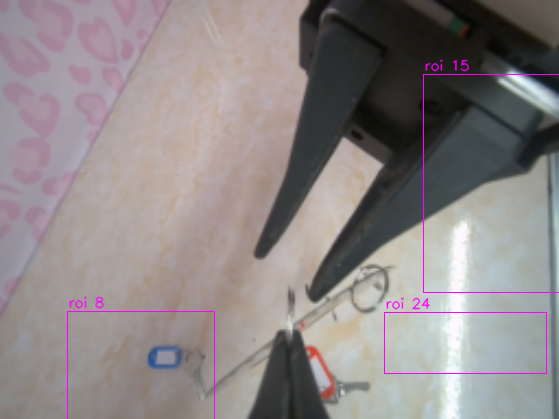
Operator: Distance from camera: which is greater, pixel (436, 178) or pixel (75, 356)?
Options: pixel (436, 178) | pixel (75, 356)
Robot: pixel (75, 356)
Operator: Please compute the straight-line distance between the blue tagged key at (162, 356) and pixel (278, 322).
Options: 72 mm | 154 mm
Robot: 154 mm
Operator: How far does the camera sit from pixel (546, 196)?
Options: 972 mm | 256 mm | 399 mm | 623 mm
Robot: 256 mm
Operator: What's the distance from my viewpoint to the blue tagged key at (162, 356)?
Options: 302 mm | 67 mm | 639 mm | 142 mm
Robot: 302 mm
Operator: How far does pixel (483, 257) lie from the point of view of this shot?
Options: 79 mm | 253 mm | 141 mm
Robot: 253 mm
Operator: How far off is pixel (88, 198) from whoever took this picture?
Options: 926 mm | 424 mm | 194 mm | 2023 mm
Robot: 424 mm
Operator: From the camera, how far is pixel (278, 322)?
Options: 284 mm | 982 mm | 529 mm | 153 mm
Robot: 284 mm
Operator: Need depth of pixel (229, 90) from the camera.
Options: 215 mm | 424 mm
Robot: 424 mm
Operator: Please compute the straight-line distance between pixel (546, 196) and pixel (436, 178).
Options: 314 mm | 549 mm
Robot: 314 mm
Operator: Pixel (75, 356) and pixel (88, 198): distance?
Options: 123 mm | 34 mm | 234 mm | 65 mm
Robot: 234 mm
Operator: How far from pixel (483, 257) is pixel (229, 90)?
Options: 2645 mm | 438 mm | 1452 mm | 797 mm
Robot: 438 mm
